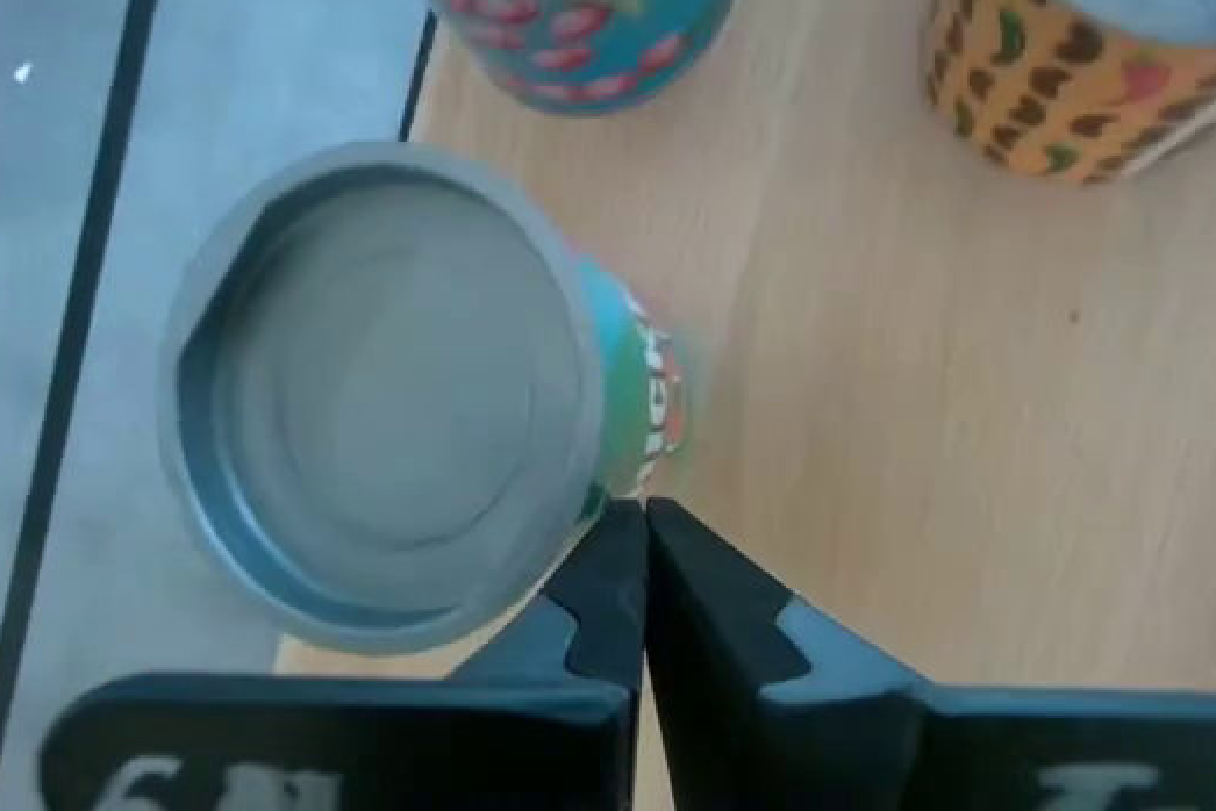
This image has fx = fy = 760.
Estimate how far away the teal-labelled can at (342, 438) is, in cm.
10.3
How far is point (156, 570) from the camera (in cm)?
147.0
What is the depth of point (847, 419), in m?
0.158
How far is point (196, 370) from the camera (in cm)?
10.5
